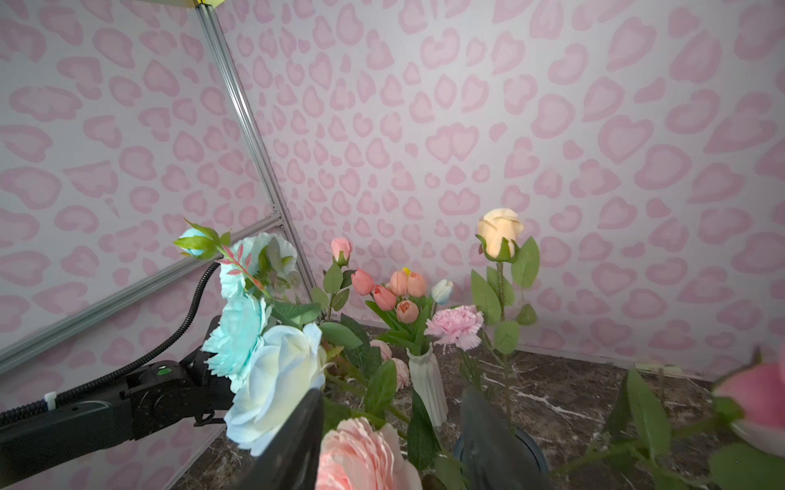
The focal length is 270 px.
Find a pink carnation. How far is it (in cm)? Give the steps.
Position in the image: (456, 324)
Endpoints: (427, 322), (479, 329)
Size in pixels = √((479 − 427)² + (329 − 322)²) = 52 px
True size ≈ 6.3 cm
Distance from the camera = focal length × true size ÷ size in pixels = 270 × 6.3 ÷ 52 = 32.7 cm
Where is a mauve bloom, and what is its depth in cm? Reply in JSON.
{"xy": [407, 312], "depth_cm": 42.4}
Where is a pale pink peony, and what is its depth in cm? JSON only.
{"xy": [361, 460], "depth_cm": 16.6}
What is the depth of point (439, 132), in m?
0.62
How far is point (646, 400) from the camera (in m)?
0.19
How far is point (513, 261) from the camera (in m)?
0.33
